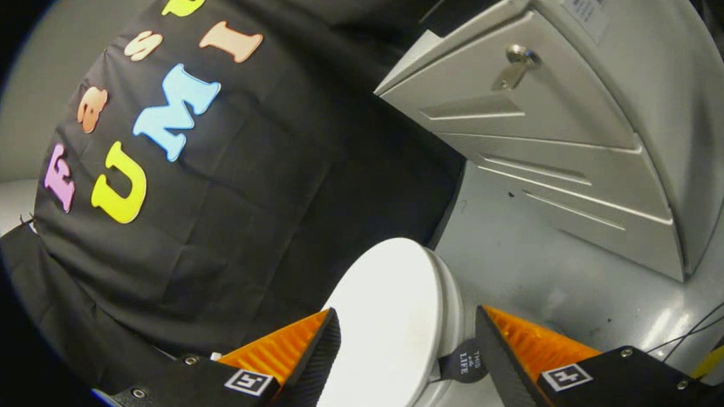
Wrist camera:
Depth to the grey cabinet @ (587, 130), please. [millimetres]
142
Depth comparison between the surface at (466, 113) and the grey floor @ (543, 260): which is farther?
grey floor @ (543, 260)
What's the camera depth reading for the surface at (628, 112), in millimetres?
99
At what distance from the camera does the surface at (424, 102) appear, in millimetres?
320
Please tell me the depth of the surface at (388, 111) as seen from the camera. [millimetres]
1084
